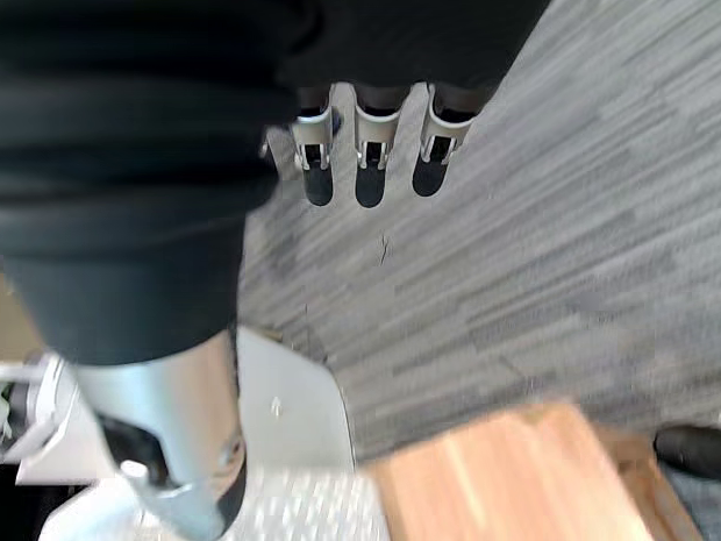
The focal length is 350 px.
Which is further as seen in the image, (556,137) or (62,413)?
(556,137)

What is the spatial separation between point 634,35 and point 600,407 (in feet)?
2.723

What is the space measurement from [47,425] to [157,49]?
0.593 metres

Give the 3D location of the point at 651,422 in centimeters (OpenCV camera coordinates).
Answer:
(46.8, 24.5, 56.6)

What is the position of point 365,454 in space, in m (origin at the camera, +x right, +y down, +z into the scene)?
(0.013, 0.468, 0.874)

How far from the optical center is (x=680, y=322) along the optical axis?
0.591 metres

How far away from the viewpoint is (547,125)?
89.8cm

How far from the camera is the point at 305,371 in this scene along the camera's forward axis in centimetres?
94.1

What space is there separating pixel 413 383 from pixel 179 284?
33.94 inches

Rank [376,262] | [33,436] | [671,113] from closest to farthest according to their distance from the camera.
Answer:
[33,436] < [671,113] < [376,262]

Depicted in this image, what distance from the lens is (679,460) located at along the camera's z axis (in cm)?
49.0

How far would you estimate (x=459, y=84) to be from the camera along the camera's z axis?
3.08 inches

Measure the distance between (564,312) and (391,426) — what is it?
47.1cm

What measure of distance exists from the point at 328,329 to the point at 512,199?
2.132ft

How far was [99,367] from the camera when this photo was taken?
0.069m

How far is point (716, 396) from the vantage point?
1.741 ft

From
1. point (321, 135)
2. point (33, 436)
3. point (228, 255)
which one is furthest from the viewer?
point (33, 436)

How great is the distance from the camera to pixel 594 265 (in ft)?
2.320

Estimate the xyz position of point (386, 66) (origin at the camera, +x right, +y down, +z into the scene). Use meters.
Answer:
(0.005, -0.036, 0.065)

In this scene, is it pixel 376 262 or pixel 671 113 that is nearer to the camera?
pixel 671 113

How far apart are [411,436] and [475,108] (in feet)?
2.734

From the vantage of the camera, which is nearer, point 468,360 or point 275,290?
point 468,360

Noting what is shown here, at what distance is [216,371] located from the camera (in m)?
0.083
